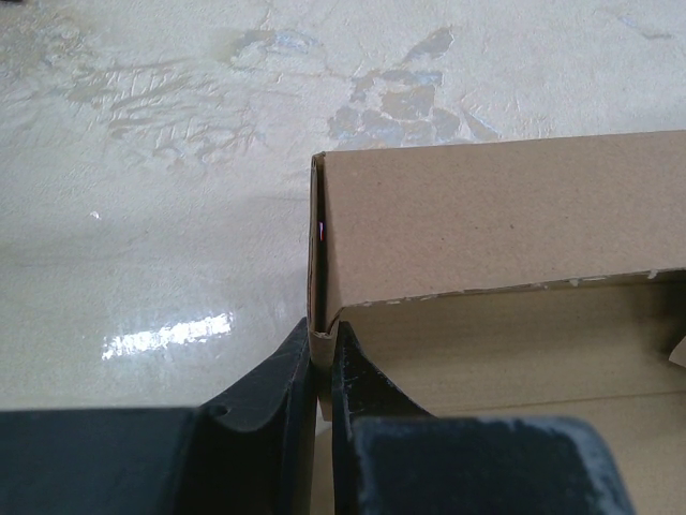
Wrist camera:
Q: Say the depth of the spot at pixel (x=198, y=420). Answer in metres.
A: ~0.033 metres
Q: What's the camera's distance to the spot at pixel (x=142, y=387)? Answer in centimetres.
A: ~17.4 centimetres
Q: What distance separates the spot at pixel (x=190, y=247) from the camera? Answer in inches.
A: ~7.5 inches
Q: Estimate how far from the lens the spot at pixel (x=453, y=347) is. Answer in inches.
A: ~7.2 inches
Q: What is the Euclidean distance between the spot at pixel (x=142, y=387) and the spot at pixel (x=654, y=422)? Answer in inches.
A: ~8.8 inches
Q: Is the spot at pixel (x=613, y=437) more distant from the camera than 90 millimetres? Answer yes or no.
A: yes
